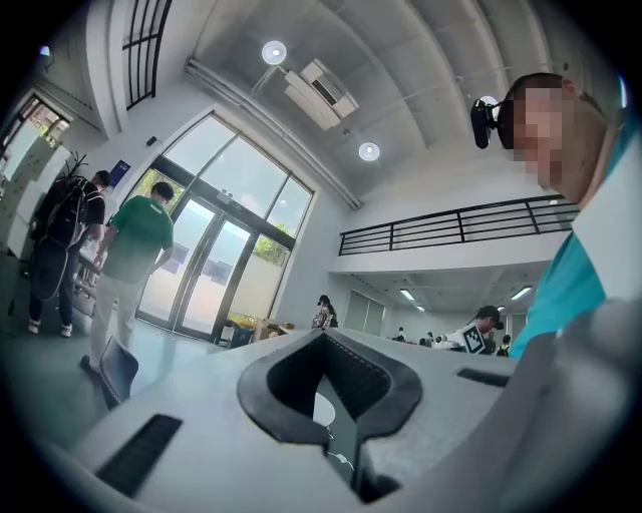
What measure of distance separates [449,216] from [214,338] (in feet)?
17.815

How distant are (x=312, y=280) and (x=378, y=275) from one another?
195.3 centimetres

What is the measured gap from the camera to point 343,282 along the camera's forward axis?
4693 mm

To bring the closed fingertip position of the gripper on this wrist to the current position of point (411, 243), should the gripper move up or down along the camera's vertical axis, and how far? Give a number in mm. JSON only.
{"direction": "up", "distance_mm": 280}

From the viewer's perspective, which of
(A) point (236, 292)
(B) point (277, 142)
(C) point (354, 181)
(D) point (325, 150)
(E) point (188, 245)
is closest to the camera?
(E) point (188, 245)

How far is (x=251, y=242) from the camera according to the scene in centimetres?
312.5

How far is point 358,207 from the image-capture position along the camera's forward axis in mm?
4804

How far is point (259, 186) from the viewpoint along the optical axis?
11.064 feet

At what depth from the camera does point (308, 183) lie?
14.033 ft

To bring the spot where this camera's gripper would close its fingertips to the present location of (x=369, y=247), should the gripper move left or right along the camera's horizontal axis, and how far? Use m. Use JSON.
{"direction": "right", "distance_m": 1.211}

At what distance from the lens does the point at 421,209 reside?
3197 millimetres

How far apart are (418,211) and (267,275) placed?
12.752 ft

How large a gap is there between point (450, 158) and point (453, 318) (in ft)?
18.814

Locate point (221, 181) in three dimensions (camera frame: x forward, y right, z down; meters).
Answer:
(2.739, -2.211, -1.568)

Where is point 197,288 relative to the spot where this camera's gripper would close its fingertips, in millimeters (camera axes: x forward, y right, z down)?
(2185, -2340, 579)

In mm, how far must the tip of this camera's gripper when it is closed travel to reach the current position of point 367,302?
6195

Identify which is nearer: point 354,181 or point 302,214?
point 302,214

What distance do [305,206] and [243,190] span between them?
180.6 cm

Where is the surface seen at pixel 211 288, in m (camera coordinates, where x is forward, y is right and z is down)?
(2.476, -2.141, 0.653)

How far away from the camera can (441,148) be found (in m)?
3.249

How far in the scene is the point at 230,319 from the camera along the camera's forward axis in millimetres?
2538

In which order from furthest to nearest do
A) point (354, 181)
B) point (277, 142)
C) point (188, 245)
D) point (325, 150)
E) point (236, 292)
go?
point (354, 181), point (325, 150), point (277, 142), point (236, 292), point (188, 245)

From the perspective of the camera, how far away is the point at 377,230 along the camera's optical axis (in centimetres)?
390.3

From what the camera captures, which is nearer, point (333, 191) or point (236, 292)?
point (236, 292)

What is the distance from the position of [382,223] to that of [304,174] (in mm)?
2563

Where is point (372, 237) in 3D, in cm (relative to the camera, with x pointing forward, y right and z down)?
(394.4, 132.3, -43.3)

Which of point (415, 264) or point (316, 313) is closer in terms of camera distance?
point (415, 264)
